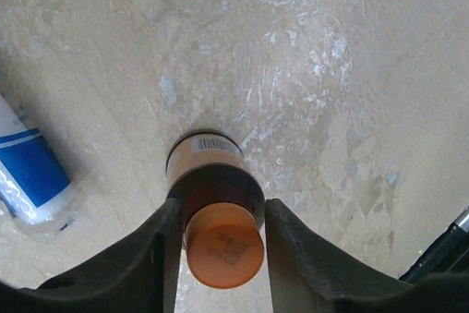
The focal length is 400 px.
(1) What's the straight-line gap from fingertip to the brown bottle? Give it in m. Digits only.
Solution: 0.011
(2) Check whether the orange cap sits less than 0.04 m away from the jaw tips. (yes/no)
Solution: yes
